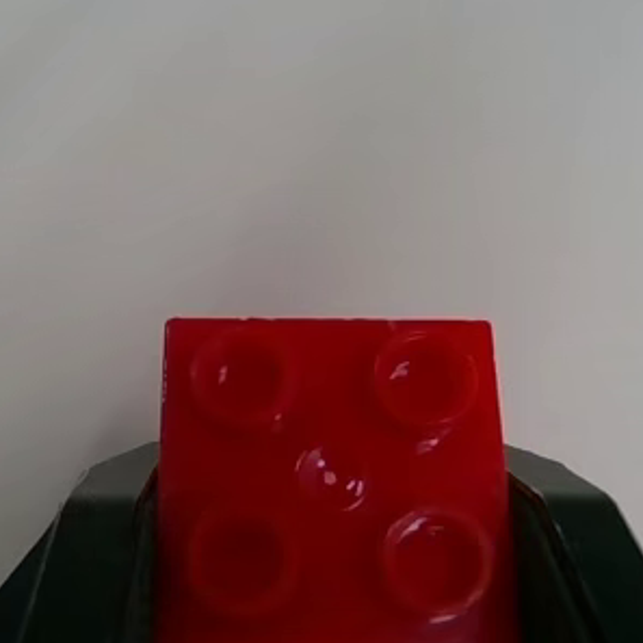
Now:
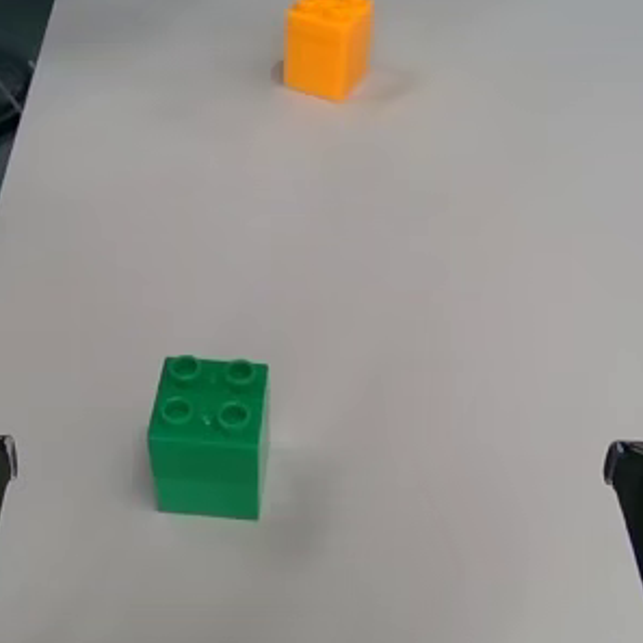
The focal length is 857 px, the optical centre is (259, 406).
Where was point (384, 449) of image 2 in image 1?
out of view
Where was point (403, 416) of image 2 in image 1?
out of view
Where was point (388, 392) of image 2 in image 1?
out of view
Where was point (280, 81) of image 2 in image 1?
out of view
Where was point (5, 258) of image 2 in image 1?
out of view
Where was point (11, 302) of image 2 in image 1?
out of view
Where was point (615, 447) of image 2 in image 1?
on the gripper
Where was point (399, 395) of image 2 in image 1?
out of view
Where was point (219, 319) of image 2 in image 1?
out of view
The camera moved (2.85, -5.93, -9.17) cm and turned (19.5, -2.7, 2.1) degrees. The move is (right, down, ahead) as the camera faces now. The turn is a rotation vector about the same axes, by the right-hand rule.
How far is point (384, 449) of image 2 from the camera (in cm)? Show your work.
Same point in image 1: out of view, so can't triangulate
Depth: about 26.6 cm
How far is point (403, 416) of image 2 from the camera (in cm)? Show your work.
Same point in image 1: out of view, so can't triangulate
Depth: about 27.3 cm
